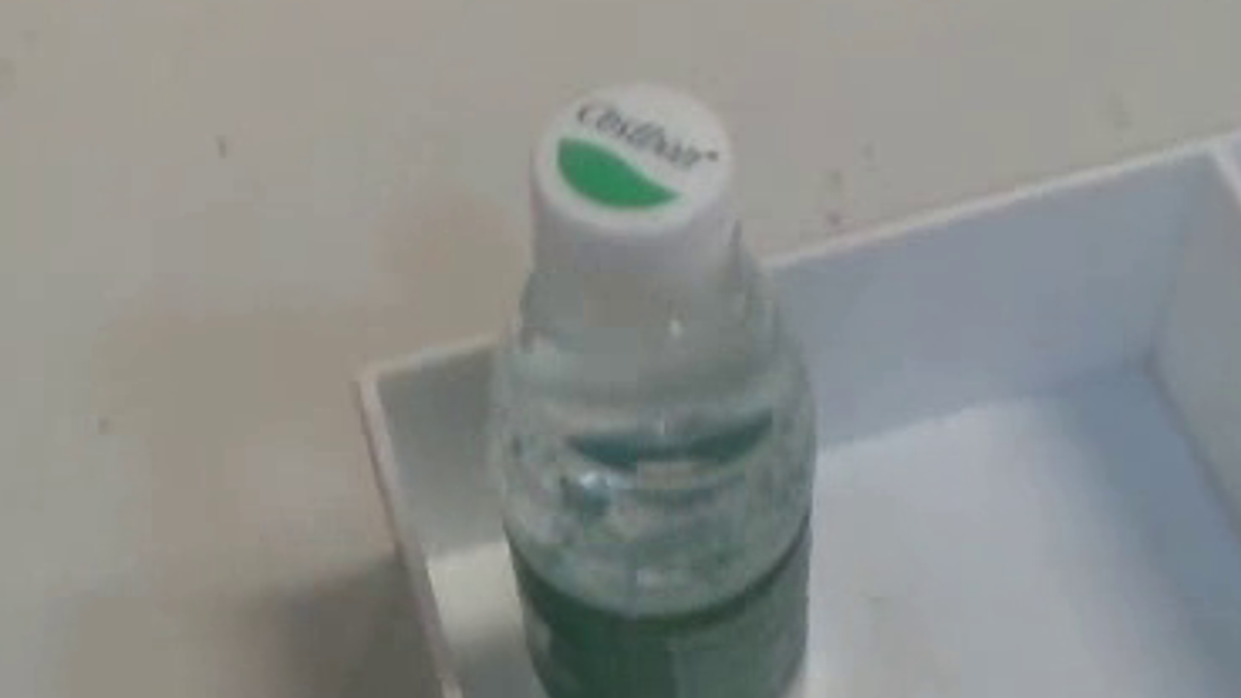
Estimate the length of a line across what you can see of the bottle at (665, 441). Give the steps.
Real size ≈ 5.8 cm
Edges: (490, 441), (814, 441)
Size in the image = 814 - 490 = 324 px
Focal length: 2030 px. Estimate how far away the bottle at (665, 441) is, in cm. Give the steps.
Depth = focal length * real size / size in the image = 2030 * 5.8 / 324 = 36.3 cm
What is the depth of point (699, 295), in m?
0.322
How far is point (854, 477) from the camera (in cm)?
49.6
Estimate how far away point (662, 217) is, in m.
0.306
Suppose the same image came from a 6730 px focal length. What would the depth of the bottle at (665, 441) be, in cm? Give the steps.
Depth = focal length * real size / size in the image = 6730 * 5.8 / 324 = 120.5 cm
